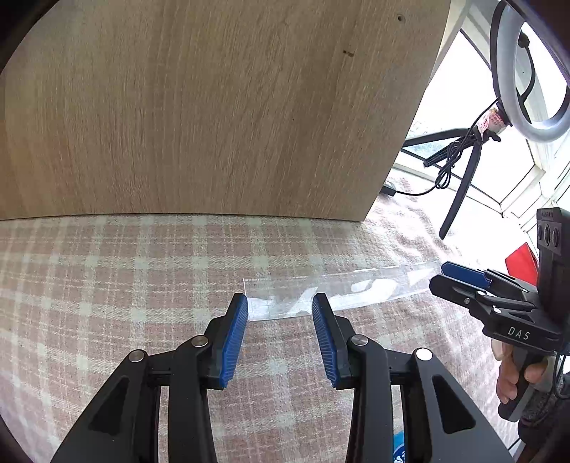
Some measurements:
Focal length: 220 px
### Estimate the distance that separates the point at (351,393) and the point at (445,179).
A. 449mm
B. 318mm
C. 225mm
B

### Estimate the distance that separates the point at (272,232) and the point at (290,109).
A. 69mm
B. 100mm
B

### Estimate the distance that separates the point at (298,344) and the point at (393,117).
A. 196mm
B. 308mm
A

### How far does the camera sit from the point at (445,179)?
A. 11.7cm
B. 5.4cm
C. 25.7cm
C

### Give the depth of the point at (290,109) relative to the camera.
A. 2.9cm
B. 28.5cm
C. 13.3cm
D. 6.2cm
C

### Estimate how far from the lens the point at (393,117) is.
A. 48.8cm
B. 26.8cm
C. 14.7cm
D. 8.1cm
C

